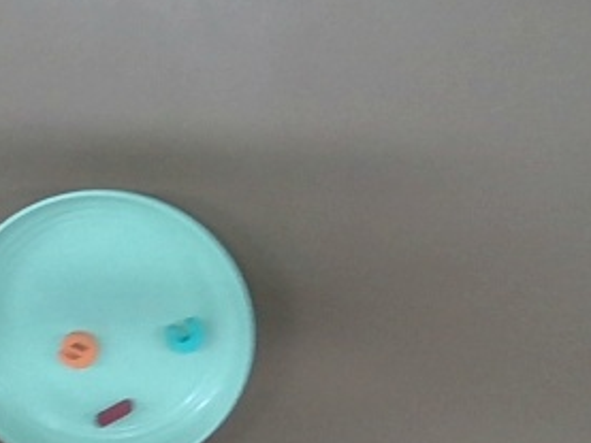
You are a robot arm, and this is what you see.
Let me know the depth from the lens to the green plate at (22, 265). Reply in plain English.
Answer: In camera coordinates, the green plate at (22, 265) has a depth of 0.532 metres.
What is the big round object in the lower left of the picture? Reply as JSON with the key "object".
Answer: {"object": "plate"}
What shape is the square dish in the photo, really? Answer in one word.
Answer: Round
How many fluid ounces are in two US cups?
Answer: Two US cups hold 16 US fluid ounces.
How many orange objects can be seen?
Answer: Just one
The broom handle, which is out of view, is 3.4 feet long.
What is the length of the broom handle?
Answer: The broom handle is 3.4 feet long.
